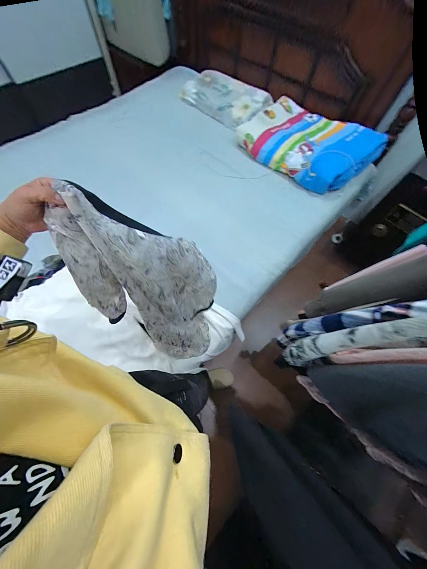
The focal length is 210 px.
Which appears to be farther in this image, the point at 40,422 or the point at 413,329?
the point at 413,329

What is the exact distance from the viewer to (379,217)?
1343mm

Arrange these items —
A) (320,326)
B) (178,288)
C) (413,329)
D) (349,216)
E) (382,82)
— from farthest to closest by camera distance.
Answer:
1. (349,216)
2. (382,82)
3. (178,288)
4. (320,326)
5. (413,329)

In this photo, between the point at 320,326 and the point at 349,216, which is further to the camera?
the point at 349,216

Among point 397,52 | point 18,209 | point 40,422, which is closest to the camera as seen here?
point 40,422

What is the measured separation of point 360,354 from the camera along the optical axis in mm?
353

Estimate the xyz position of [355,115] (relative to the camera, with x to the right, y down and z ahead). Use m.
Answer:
(0.978, -1.171, 1.445)

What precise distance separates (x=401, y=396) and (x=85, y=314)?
0.968 metres

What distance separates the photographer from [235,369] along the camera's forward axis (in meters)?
1.485

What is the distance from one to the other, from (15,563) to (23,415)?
0.275 feet

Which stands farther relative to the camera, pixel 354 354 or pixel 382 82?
pixel 382 82

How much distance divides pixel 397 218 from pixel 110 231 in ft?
5.197

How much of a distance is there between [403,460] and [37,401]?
0.676 m

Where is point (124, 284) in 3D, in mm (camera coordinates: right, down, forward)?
(-198, 0, 466)

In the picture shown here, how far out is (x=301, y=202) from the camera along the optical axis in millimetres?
1302

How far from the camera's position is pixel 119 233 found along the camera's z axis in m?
0.414

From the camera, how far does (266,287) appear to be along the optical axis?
103.5 centimetres

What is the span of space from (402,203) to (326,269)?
1.800ft

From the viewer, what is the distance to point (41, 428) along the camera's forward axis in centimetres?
15.8

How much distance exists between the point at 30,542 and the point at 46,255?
126.7 cm

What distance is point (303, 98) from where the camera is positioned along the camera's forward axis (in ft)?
5.026

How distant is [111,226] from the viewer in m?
0.401

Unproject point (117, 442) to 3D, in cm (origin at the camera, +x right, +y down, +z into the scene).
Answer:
(-8.4, 13.9, 18.3)
